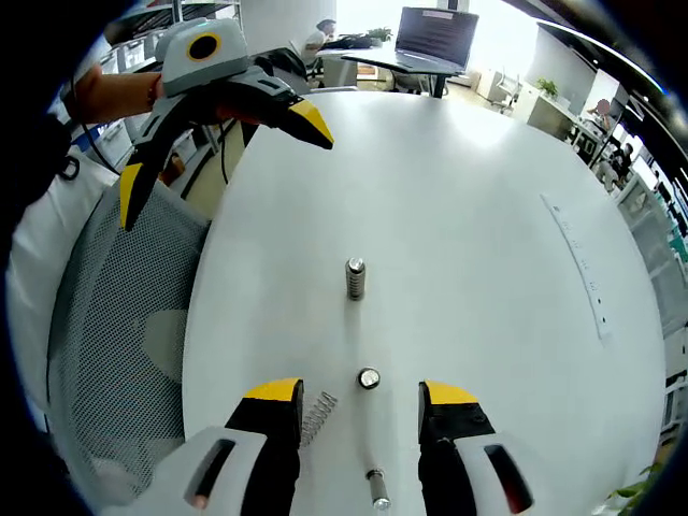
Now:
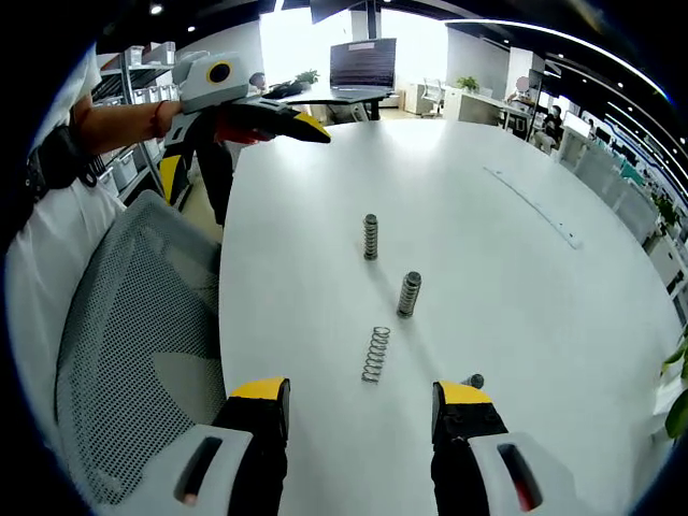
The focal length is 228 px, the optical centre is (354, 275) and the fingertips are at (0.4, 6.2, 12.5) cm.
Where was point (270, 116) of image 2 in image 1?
[266, 101]
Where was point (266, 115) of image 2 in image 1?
[262, 99]
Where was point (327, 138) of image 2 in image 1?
[328, 141]
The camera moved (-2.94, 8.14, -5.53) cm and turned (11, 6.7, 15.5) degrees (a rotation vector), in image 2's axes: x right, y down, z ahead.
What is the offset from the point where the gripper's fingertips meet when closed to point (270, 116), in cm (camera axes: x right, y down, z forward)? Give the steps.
In image 1: (266, 101)
Lens distortion: too large to triangulate
Depth ≈ 18.3 cm
Right of the camera ≈ -8.7 cm
Down from the camera ≈ -16.5 cm
From the fingertips = (right, down, depth) − fingertips = (-8.7, -16.5, 18.3) − (0.4, 6.2, 12.5) = (-9.1, -22.7, 5.8) cm
If I closed now, would that point be between the fingertips? no
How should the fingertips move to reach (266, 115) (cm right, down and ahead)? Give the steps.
In image 1: (262, 99)
Lens distortion: too large to triangulate
Depth ≈ 18.2 cm
Right of the camera ≈ -9.2 cm
Down from the camera ≈ -16.7 cm
From the fingertips = (right, down, depth) − fingertips = (-9.2, -16.7, 18.2) − (0.4, 6.2, 12.5) = (-9.6, -22.9, 5.7) cm
If I closed now, would that point be between the fingertips? no
